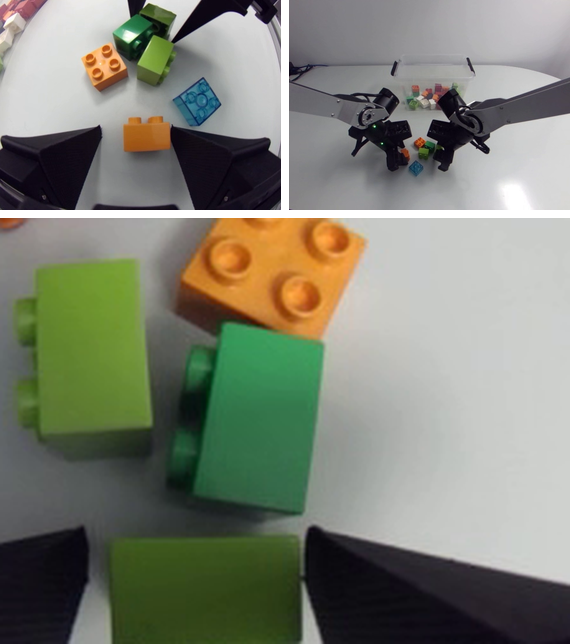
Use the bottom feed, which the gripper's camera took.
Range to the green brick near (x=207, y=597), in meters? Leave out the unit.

0.091

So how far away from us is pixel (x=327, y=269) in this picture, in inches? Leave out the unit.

4.8

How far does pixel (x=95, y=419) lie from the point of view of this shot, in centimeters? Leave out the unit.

9.2

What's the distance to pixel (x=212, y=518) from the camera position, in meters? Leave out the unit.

0.124

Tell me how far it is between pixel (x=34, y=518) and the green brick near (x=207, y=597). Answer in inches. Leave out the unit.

1.9

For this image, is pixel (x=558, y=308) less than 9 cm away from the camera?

no

